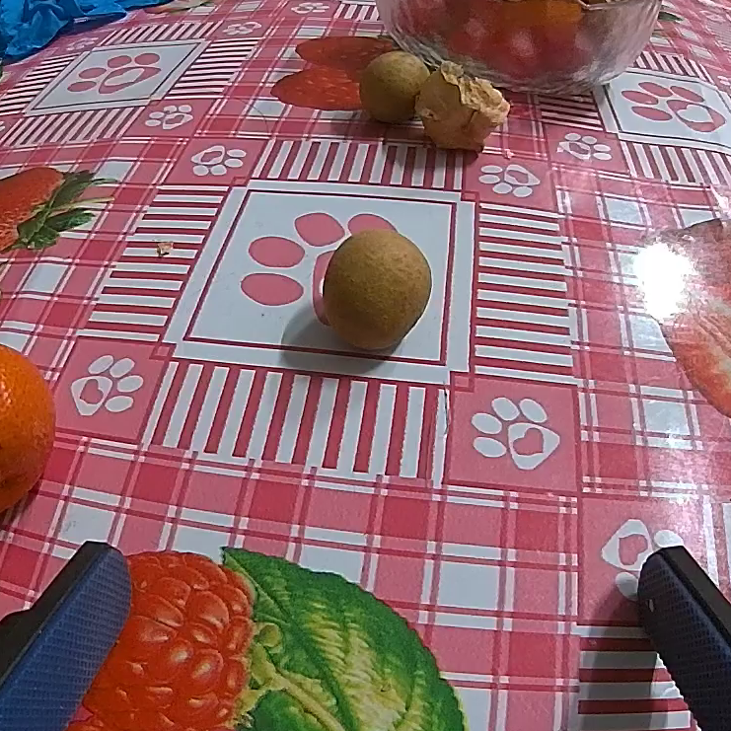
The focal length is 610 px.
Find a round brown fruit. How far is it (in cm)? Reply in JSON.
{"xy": [378, 276], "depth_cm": 13.1}
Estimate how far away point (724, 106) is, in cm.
23.2
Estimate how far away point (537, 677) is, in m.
0.101
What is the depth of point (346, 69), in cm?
23.4
